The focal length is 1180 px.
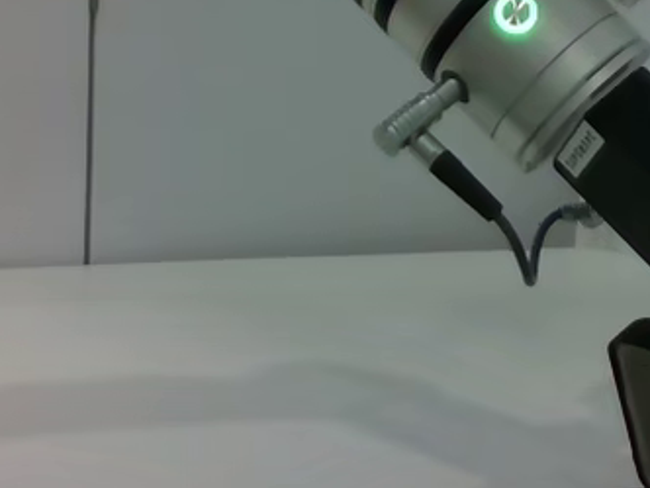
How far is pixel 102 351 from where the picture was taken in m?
0.586

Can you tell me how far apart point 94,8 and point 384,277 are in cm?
24.2

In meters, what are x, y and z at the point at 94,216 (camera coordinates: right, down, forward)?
(-0.140, -0.017, 0.743)

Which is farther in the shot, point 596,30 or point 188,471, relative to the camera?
point 188,471

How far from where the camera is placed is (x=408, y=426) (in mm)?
505

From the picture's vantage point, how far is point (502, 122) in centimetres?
36.7

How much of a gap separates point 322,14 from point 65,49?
161mm

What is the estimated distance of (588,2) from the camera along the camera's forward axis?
358 millimetres

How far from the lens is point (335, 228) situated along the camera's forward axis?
81.0 centimetres

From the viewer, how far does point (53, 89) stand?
2.326 ft

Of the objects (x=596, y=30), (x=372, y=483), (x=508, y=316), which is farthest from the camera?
(x=508, y=316)

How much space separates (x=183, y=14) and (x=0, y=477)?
360 millimetres

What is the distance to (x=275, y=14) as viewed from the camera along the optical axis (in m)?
0.745

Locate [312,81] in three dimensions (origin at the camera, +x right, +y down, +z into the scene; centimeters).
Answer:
(-0.9, -10.6, 77.0)

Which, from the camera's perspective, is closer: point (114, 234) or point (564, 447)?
point (564, 447)

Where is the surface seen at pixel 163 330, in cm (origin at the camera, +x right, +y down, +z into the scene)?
(-8.2, 4.4, 62.4)

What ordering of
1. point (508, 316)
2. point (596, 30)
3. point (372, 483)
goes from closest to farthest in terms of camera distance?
point (596, 30) < point (372, 483) < point (508, 316)

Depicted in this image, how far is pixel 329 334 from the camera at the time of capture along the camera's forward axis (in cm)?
63.2

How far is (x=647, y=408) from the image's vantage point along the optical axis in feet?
1.238

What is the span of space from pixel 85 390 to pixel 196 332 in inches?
4.04

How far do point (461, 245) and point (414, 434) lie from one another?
0.368m

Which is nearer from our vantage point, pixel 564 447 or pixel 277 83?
pixel 564 447

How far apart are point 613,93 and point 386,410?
0.694 ft
